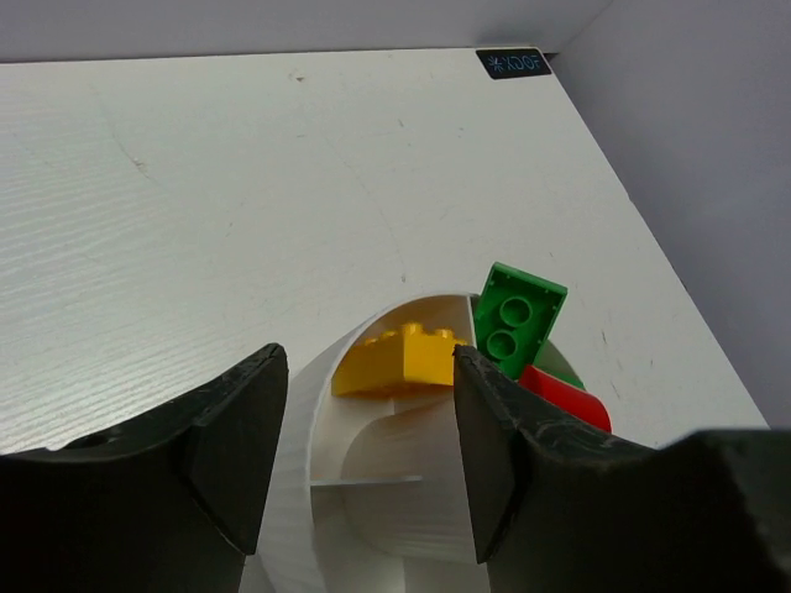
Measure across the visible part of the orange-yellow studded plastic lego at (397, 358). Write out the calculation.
True span ≈ 2.1 cm
Endpoints: (394, 331), (401, 386)
Span in the image = √((401 - 394)² + (386 - 331)²) = 55 px
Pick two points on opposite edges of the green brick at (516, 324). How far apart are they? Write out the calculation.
True span ≈ 3.1 cm
Endpoints: (475, 308), (547, 336)
Span in the image = √((547 - 475)² + (336 - 308)²) = 77 px
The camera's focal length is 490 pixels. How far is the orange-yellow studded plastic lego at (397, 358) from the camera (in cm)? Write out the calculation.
Distance from the camera = focal length × true span / span in the image = 490 × 2.1 / 55 = 18.7 cm
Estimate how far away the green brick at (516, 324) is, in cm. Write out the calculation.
Distance from the camera = focal length × true span / span in the image = 490 × 3.1 / 77 = 19.7 cm
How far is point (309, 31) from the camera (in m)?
0.332
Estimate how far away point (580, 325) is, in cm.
39.1
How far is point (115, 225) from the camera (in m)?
0.238
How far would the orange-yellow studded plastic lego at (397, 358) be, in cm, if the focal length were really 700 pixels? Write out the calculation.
Distance from the camera = focal length × true span / span in the image = 700 × 2.1 / 55 = 26.7 cm
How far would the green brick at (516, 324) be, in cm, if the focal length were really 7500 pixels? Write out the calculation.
Distance from the camera = focal length × true span / span in the image = 7500 × 3.1 / 77 = 301.9 cm
